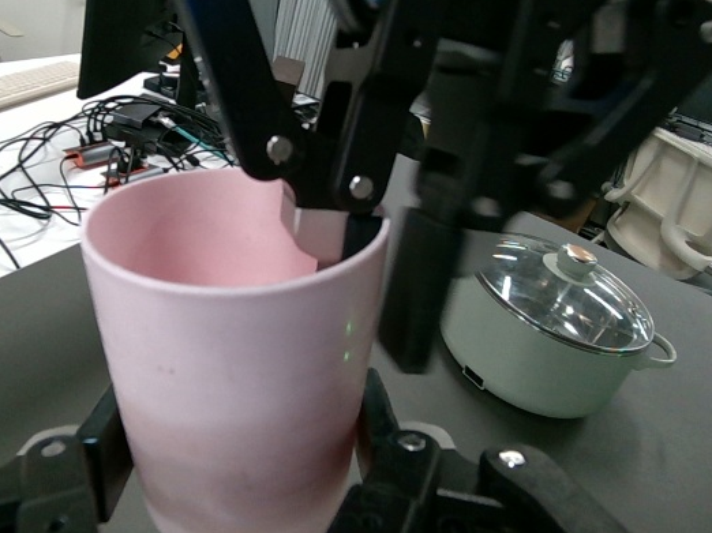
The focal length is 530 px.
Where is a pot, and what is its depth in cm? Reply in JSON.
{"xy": [551, 333], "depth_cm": 60.9}
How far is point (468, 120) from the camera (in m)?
0.126
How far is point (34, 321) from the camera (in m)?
0.628
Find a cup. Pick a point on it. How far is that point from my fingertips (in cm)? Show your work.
Where the fingertips would meet: at (249, 416), depth ≈ 16.4 cm
Cup: at (236, 333), depth ≈ 8.9 cm
Ahead = object depth - fingertip depth = 8.9 - 16.4 = -7.5 cm
Right of the fingertips ≈ 0.3 cm
Down from the fingertips ≈ -4.3 cm
Total distance = sqrt(ahead^2 + right^2 + down^2) = sqrt((-7.5)^2 + 0.3^2 + (-4.3)^2) = 8.7 cm
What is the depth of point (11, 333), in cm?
60.5
